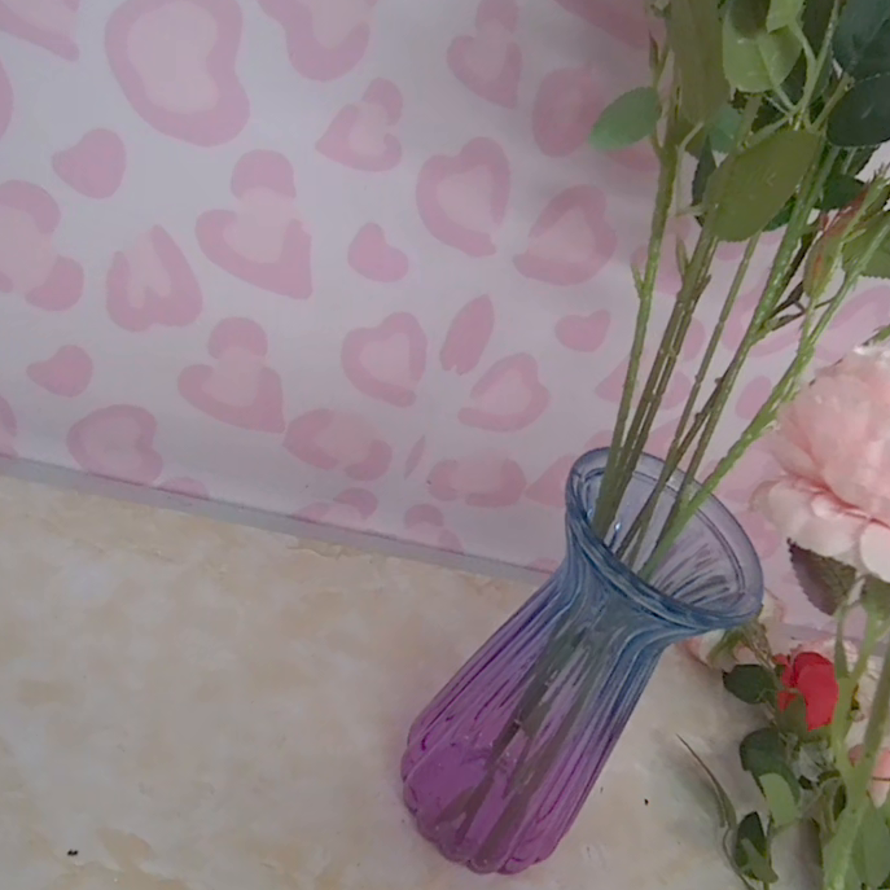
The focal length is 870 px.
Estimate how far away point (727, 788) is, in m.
0.630
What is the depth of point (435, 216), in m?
0.514
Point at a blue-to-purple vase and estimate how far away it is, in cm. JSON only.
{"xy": [518, 735], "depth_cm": 44.6}
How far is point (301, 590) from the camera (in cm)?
57.2
